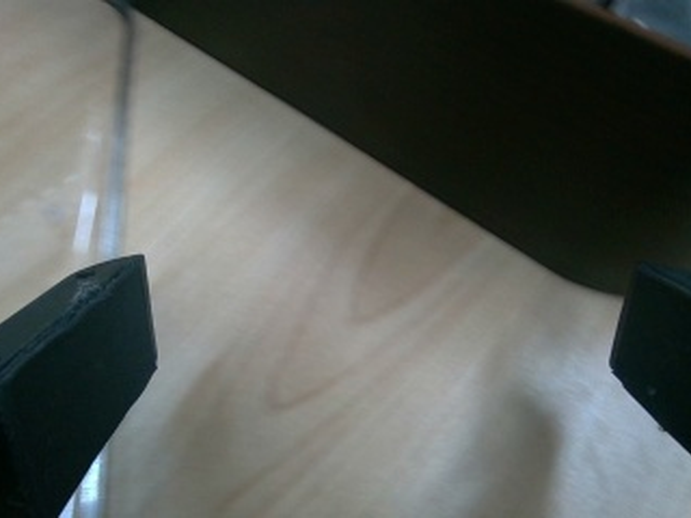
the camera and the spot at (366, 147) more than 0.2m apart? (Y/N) N
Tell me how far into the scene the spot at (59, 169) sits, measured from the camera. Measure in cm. 13.4cm
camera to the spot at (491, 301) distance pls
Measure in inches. 4.7in
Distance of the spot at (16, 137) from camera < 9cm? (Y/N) N
